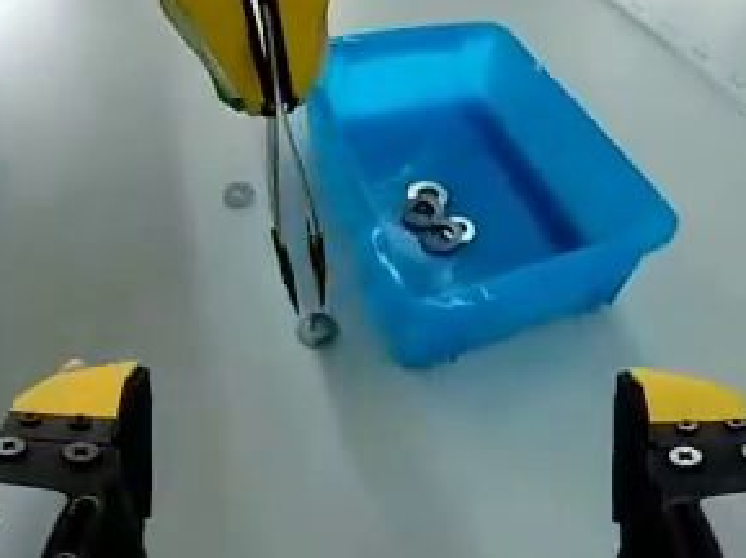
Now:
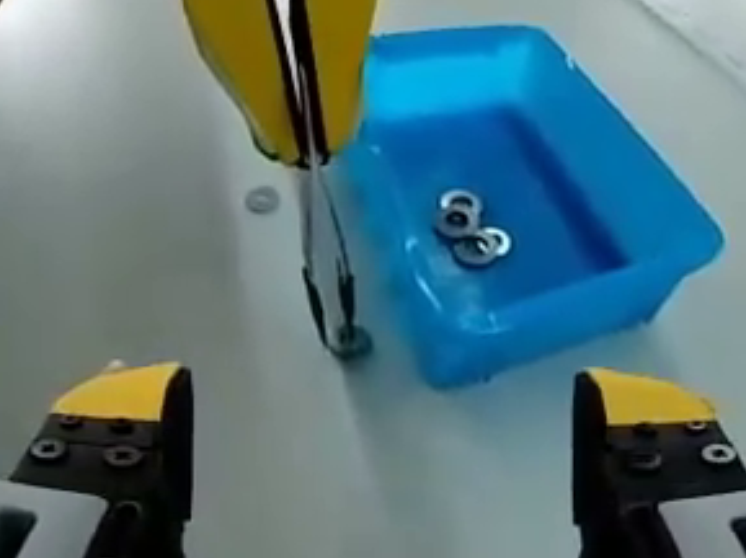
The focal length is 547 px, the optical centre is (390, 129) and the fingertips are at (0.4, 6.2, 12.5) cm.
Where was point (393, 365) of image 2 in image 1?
[362, 349]
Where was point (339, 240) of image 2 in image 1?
[308, 201]
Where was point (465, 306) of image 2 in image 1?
[431, 289]
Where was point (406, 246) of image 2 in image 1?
[374, 235]
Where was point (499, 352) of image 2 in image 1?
[465, 333]
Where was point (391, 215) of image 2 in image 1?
[359, 207]
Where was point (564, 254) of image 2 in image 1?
[526, 238]
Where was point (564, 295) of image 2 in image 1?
[525, 276]
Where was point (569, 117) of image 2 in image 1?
[531, 110]
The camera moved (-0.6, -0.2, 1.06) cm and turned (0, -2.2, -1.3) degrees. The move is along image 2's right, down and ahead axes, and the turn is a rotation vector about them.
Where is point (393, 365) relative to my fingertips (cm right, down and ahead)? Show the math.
Same point in image 1: (362, 349)
Lens distortion: too large to triangulate
Depth by eye ≈ 19.1 cm
Right of the camera ≈ 0.1 cm
Down from the camera ≈ 8.8 cm
Offset = (right, down, depth) - fingertips = (0.1, 8.8, 19.1) - (0.4, 6.2, 12.5) = (-0.3, 2.6, 6.6) cm
Between the fingers? no
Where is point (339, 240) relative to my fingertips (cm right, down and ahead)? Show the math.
Same point in image 1: (308, 201)
Lens distortion: too large to triangulate
Depth by eye ≈ 15.3 cm
Right of the camera = (x - centre x) × depth / focal length = (339 - 390) × 15.3 / 547 = -1.4 cm
Down from the camera = (y - centre y) × depth / focal length = (240 - 129) × 15.3 / 547 = 3.1 cm
Offset = (right, down, depth) - fingertips = (-1.4, 3.1, 15.3) - (0.4, 6.2, 12.5) = (-1.8, -3.1, 2.8) cm
Between the fingers? no
